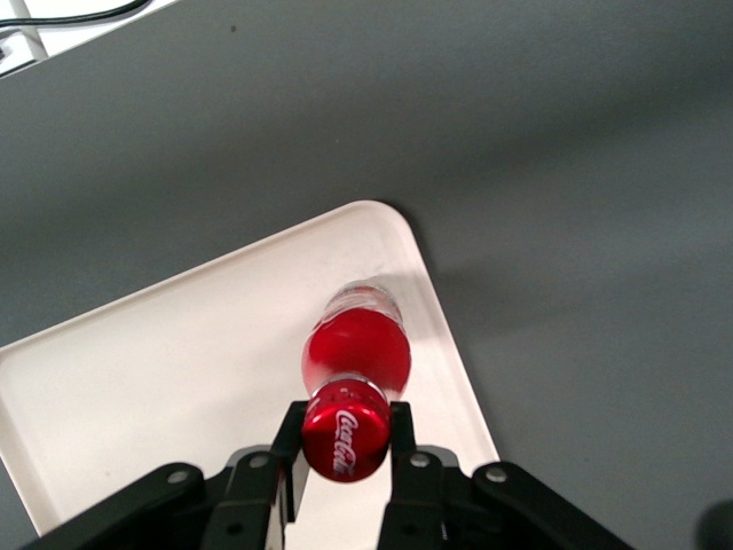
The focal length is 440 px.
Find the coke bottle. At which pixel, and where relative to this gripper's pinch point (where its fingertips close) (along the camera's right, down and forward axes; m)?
[355,350], offset (0.003, -0.023, 0.024)

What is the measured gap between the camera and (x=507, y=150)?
31.1 cm

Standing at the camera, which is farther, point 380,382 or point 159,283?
point 159,283

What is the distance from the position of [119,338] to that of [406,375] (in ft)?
0.85

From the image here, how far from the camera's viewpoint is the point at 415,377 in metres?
0.33

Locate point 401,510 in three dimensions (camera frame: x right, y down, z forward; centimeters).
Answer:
(0.6, 4.6, 8.6)

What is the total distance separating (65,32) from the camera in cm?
33.2

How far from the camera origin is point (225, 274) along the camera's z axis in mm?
331

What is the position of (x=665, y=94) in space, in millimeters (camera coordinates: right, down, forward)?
(202, -125, 301)

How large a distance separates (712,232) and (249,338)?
345mm

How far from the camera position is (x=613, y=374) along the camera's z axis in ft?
1.07

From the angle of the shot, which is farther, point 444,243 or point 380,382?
point 444,243

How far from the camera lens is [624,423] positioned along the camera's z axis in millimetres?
329

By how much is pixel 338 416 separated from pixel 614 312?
0.879 feet

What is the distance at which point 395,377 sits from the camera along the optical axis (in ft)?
0.59

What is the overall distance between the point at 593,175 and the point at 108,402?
40.6 cm

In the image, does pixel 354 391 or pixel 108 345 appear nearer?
pixel 354 391

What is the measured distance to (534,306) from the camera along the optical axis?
32.3 centimetres
